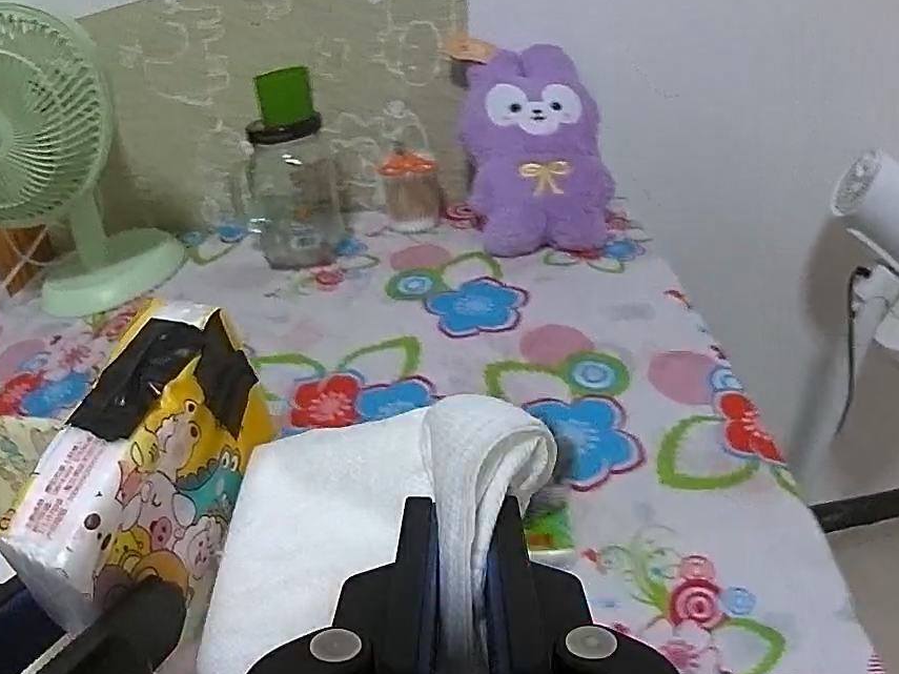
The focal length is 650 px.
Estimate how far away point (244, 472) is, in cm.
15.1
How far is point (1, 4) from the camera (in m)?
0.371
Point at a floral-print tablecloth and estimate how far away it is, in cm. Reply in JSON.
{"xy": [568, 370], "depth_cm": 44.2}
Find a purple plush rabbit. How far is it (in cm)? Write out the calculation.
Location: (542, 149)
Endpoints: (468, 156), (600, 147)
Span in the image = √((600 - 468)² + (156 - 147)²) = 132 px
Real span ≈ 12.6 cm
Depth = focal length · real span / span in the image = 650 · 12.6 / 132 = 62.0 cm
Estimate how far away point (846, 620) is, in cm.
25.6
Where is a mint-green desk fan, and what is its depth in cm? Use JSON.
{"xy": [16, 139], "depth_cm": 42.8}
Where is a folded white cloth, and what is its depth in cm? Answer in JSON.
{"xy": [358, 507], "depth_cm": 12.9}
